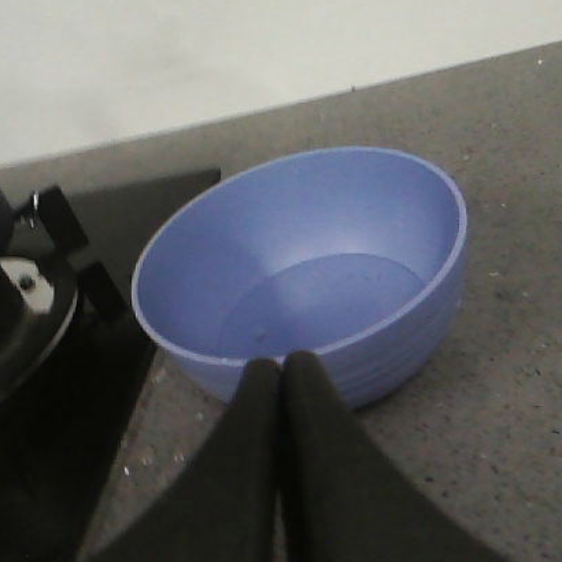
TCP lateral offset to the blue bowl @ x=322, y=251 - right by 0.023 meters
depth of the blue bowl - 0.364 meters
